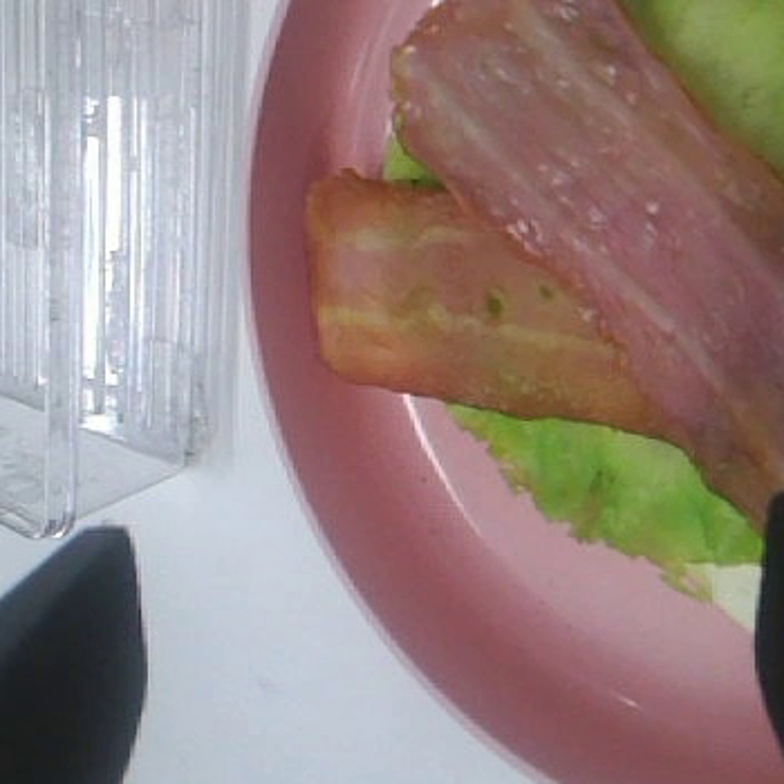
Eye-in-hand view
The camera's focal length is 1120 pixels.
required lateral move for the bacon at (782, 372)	right
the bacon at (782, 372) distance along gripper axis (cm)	6
